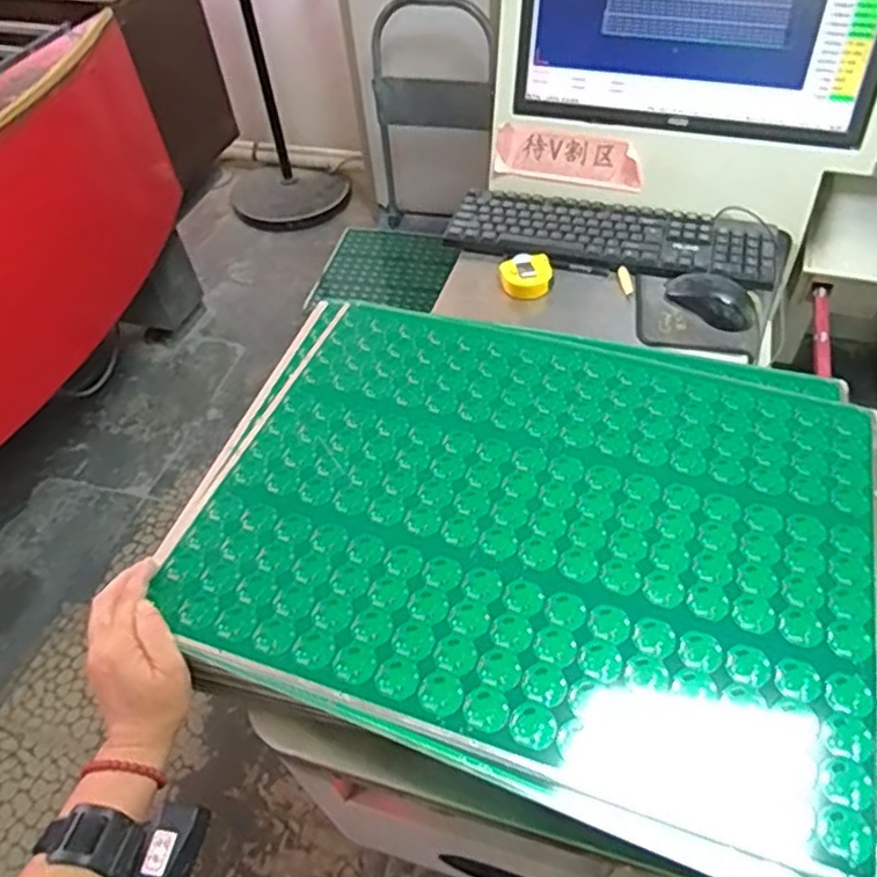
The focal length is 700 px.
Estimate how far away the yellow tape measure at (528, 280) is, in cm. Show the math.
Endpoints: (498, 276), (553, 276)
Actual size ≈ 6.9 cm
Size in pixels = 553 - 498 = 55 px
Distance = focal length · actual size / size in pixels = 700 · 6.9 / 55 = 87.8 cm
